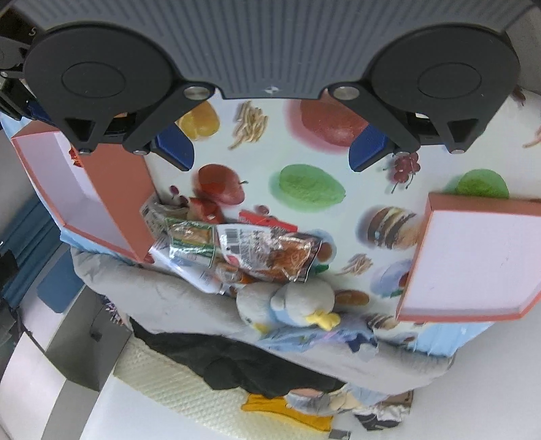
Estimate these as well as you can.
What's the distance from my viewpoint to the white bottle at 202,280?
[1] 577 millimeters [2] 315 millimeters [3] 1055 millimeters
1

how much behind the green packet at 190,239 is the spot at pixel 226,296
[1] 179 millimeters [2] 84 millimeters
1

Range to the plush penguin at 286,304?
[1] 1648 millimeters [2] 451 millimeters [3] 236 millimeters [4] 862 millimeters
2

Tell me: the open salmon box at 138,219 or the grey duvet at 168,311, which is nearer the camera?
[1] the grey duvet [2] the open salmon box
2

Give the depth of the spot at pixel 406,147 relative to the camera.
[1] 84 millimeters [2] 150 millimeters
1

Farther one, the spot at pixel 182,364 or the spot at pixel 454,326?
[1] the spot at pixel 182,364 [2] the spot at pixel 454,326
1

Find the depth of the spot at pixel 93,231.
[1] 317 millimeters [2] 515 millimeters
2

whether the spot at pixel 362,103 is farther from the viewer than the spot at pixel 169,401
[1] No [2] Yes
1

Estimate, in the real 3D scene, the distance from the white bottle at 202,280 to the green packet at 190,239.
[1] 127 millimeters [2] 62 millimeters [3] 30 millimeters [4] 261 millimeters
1

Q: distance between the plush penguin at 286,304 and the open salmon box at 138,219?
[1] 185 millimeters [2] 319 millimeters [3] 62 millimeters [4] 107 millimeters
2

